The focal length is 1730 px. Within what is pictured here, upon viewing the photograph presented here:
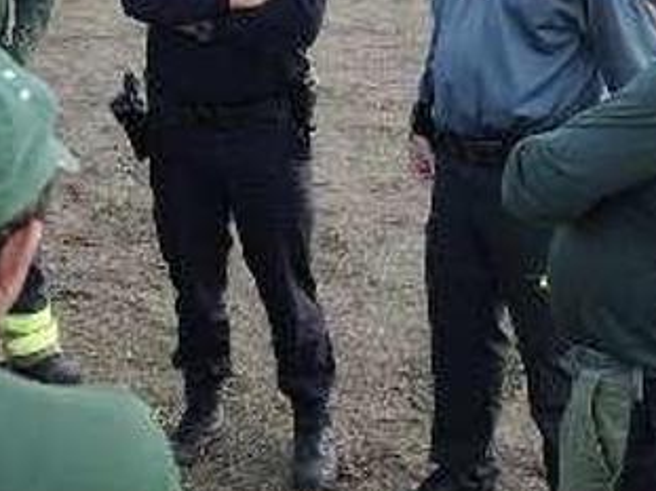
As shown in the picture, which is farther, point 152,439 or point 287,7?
point 287,7

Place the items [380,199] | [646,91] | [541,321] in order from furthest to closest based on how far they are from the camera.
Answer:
[380,199], [541,321], [646,91]

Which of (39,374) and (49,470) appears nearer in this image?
(49,470)

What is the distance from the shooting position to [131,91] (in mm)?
4559

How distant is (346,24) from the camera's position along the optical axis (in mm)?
10265

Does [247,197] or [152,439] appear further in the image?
[247,197]

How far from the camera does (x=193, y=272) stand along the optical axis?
15.3 ft

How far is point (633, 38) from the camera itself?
12.3 feet

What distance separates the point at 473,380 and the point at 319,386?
52 cm

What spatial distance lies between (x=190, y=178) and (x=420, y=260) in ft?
6.30

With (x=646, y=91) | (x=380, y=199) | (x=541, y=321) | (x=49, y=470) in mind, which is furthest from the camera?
(x=380, y=199)

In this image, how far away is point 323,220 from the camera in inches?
265

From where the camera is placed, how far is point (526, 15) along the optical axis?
380 cm

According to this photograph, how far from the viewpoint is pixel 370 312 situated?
19.2 ft

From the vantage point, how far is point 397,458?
485cm

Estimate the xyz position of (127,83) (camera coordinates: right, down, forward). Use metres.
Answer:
(-0.53, -0.43, 4.59)

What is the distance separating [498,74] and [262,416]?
1594 millimetres

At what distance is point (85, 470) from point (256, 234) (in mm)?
2956

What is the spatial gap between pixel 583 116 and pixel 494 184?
796 mm

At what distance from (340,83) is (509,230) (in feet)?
16.2

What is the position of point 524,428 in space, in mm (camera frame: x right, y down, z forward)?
(557, 524, 5020)

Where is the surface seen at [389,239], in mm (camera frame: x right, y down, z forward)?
(228, -24, 6553)

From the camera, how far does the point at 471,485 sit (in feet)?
14.5
